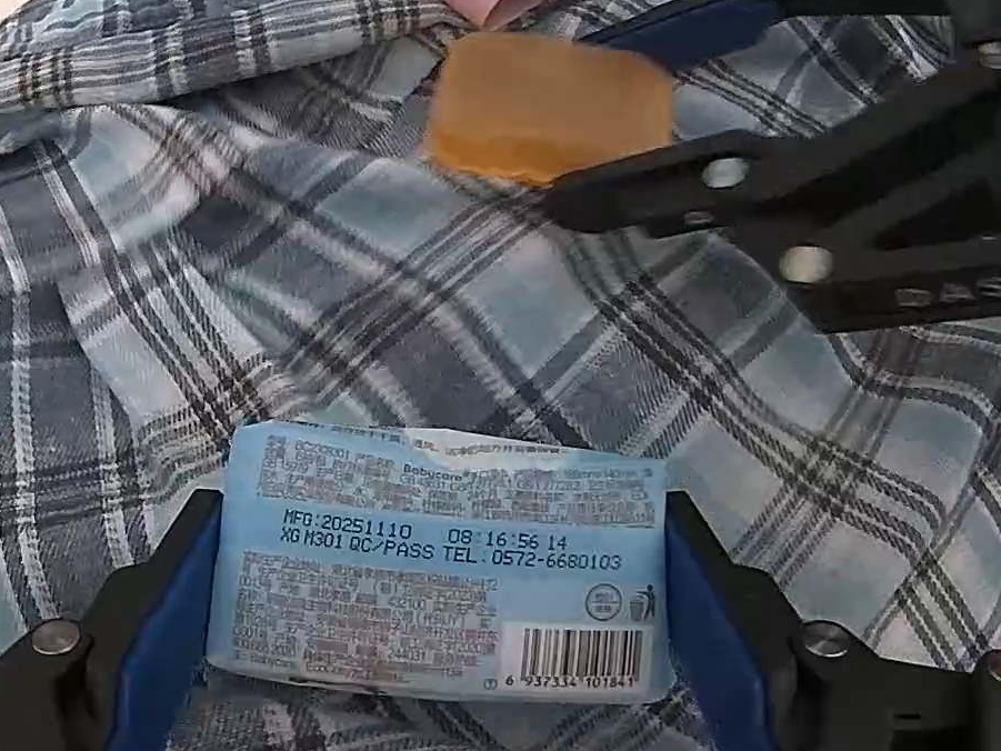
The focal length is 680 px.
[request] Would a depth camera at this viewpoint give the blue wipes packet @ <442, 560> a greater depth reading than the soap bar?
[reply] no
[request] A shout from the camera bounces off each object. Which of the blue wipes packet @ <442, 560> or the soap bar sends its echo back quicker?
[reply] the blue wipes packet
